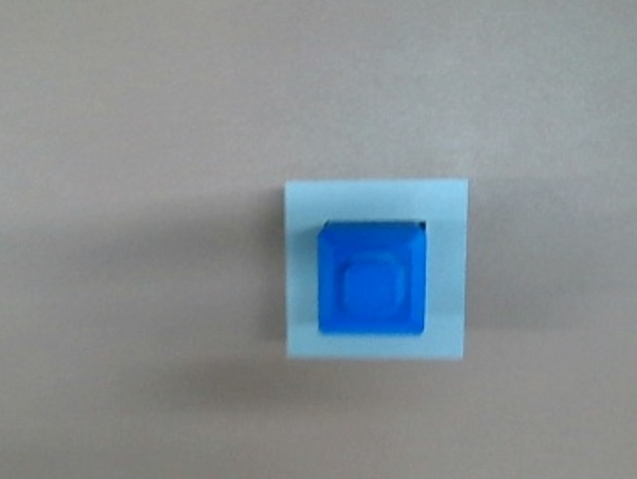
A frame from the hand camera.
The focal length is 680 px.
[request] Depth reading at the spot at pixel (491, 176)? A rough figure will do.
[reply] 41 centimeters.
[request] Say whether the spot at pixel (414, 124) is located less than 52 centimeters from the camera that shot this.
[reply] Yep.
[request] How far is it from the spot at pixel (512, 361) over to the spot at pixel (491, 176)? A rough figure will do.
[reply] 11 centimeters.
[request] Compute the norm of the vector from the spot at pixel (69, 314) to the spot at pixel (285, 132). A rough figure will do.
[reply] 18 centimeters.
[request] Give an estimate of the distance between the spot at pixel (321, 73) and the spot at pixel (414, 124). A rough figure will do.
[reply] 6 centimeters.
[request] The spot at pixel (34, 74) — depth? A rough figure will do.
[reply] 42 centimeters.
